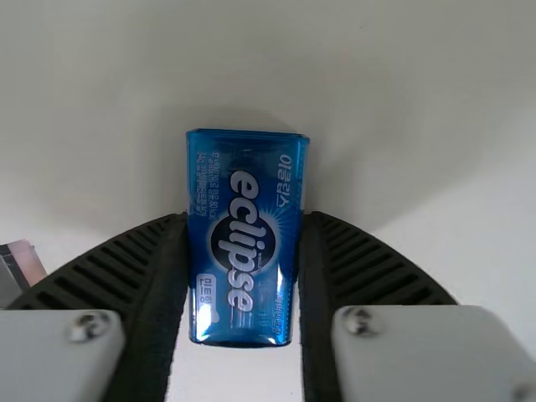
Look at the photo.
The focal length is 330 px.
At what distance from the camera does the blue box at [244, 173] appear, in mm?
Roughly 100 millimeters.
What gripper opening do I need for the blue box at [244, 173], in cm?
Roughly 3.5 centimeters.
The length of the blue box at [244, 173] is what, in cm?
Roughly 7.2 centimeters.
